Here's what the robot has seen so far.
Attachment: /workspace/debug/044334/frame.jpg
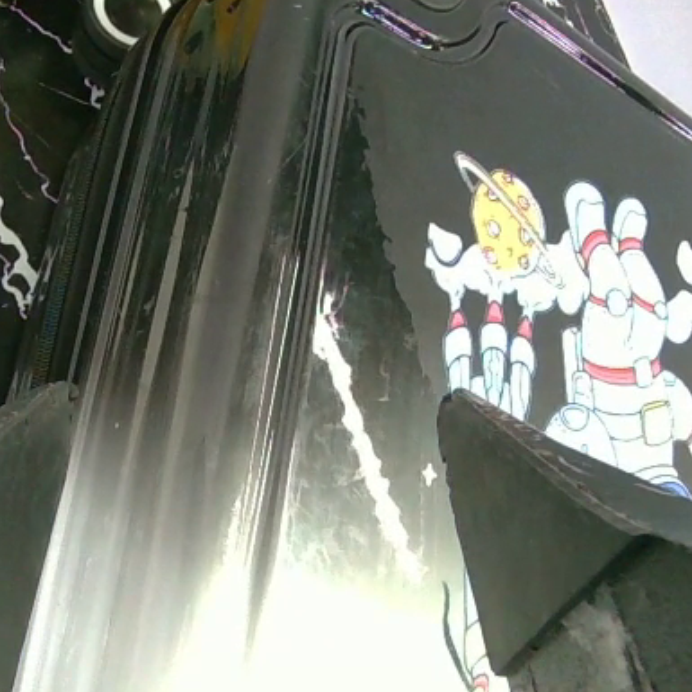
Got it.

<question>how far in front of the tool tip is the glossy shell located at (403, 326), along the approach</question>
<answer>5 cm</answer>
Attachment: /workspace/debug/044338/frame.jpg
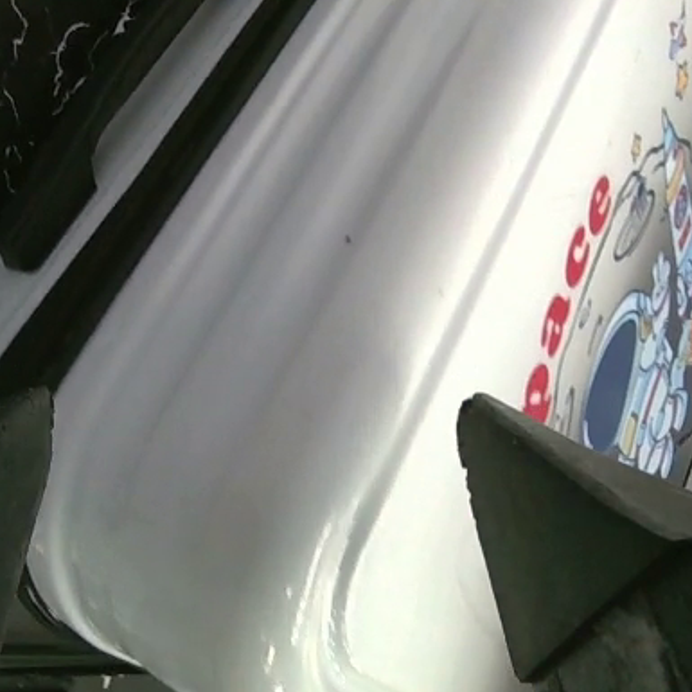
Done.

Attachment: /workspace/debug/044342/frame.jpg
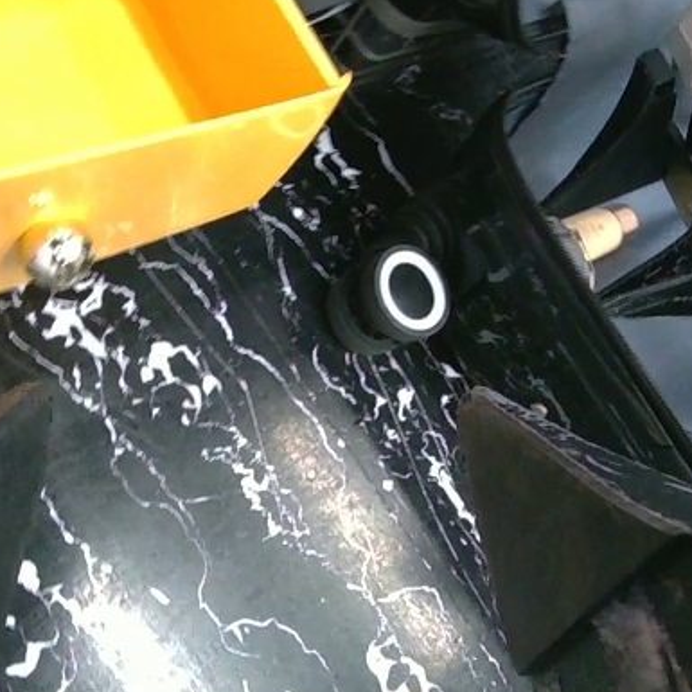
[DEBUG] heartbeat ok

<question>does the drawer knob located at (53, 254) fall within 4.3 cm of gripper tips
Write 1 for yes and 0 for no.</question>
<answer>0</answer>
